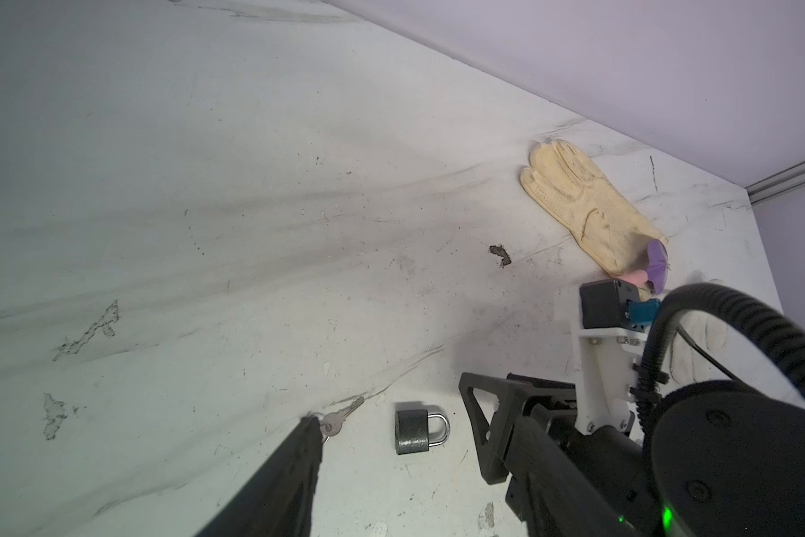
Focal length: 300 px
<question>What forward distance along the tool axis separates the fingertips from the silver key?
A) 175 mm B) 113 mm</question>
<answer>B)</answer>
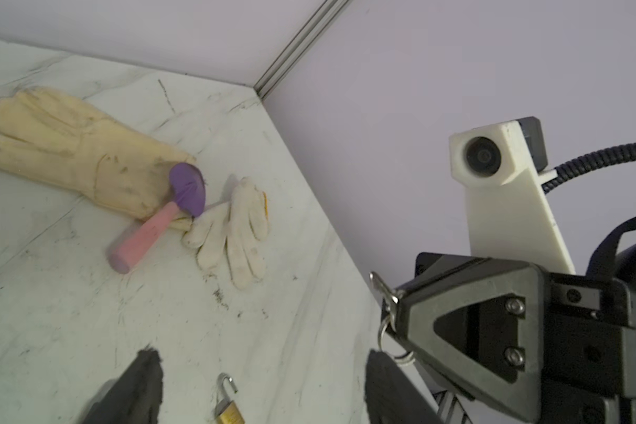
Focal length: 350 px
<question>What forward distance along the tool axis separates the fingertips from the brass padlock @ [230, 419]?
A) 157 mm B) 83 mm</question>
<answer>A)</answer>
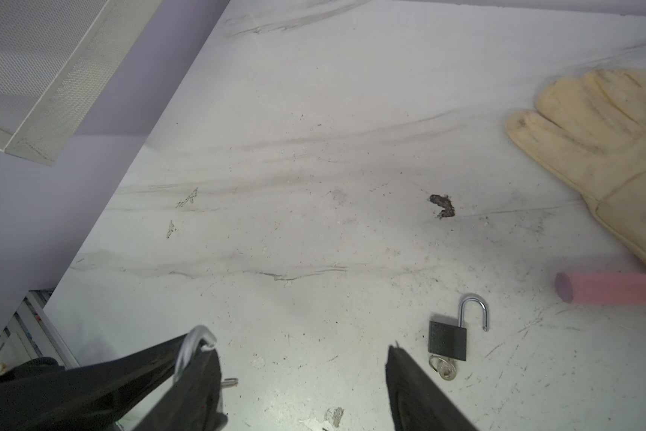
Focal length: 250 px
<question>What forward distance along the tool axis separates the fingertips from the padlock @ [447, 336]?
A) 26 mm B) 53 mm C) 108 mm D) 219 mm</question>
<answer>C)</answer>
